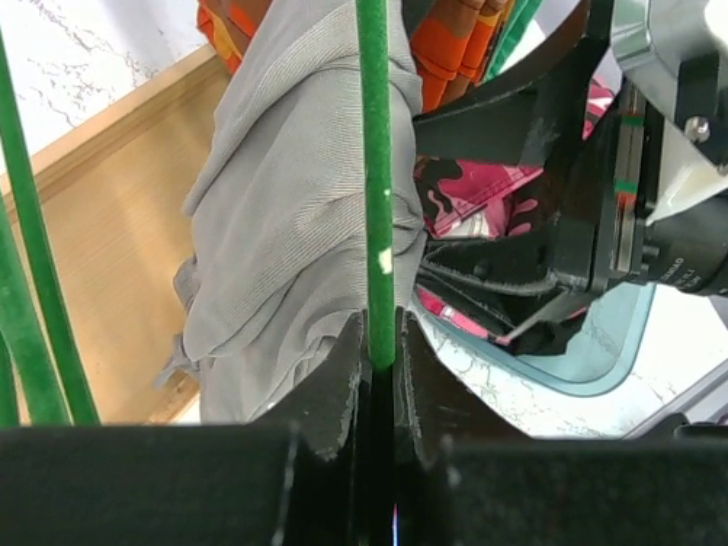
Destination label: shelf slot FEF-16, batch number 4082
Give the depth of the point at (143, 279) relative to the camera. (Unit: cm) -> 51.9
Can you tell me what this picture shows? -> A close-up from a gripper shows crumpled cloth over a wooden tray, with a black robotic gripper, more colorful fabric and a rounded container on a white marbled surface.
Find the distance between the grey fabric @ (288, 180) and the camera. (Unit: cm) -> 21.0
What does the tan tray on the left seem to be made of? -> Wood
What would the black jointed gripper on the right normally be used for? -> Grasping and holding objects
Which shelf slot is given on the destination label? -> The label gives shelf slot FEF-16.
is the point at (491, 180) closer than 80 centimeters to the camera -> yep
Who's farther from the camera here, the point at (581, 285) or the point at (350, 131)? -> point at (350, 131)
